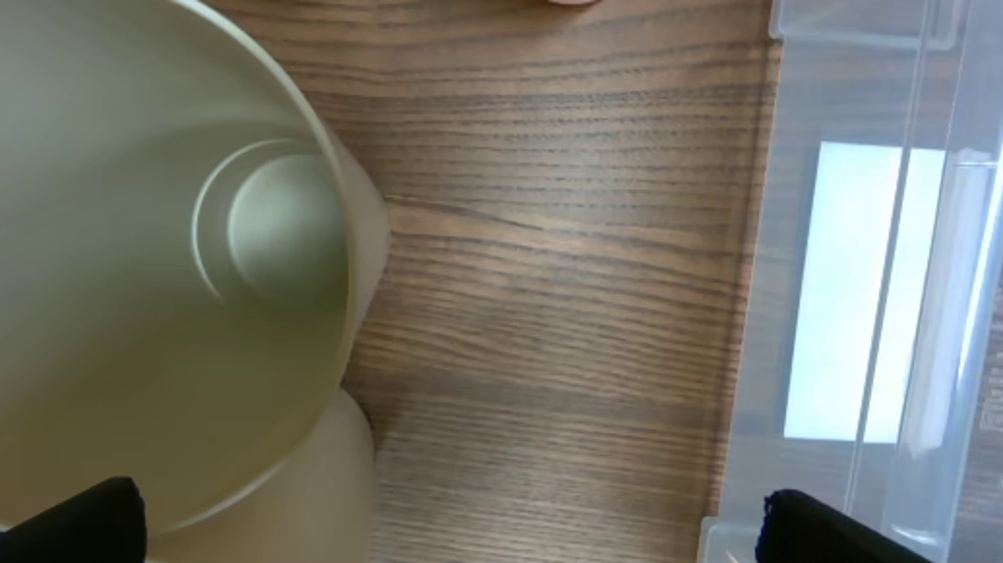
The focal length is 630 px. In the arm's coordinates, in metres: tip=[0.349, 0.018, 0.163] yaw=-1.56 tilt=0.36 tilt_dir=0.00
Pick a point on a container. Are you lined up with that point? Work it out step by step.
Container: pixel (905, 395)
Spot straight below the gripper: (452, 329)
Gap right in the picture ≈ 0.194 m
Gap up in the picture ≈ -0.025 m
Picture right, in the arm's axes = (cos(yaw), sin(yaw)) = (cos(-1.56), sin(-1.56)) = (0.011, -1.000)
Picture up, in the arm's axes = (-sin(yaw), cos(yaw)) = (1.000, 0.011)
Move = gap right * picture right + gap up * picture up = 0.194 * (0.011, -1.000) + (-0.025) * (1.000, 0.011) = (-0.023, -0.194) m
Target = tip + move = (0.349, 0.018) + (-0.023, -0.194) = (0.326, -0.176) m
Length of the move = sqrt((-0.023)^2 + (-0.194)^2) = 0.195 m
Lined up (within 0.02 m)? 0.195 >= 0.02, so no
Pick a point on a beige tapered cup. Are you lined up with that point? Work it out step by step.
Beige tapered cup: pixel (113, 237)
Spot straight below the gripper: (452, 329)
Gap right in the picture ≈ -0.100 m
Gap up in the picture ≈ 0.039 m
Picture right, in the arm's axes = (cos(yaw), sin(yaw)) = (cos(-1.56), sin(-1.56)) = (0.011, -1.000)
Picture up, in the arm's axes = (-sin(yaw), cos(yaw)) = (1.000, 0.011)
Move = gap right * picture right + gap up * picture up = -0.100 * (0.011, -1.000) + 0.039 * (1.000, 0.011) = (0.038, 0.100) m
Target = tip + move = (0.349, 0.018) + (0.038, 0.100) = (0.387, 0.118) m
Length of the move = sqrt(0.038^2 + 0.100^2) = 0.107 m
Lined up (within 0.02 m)? 0.107 >= 0.02, so no
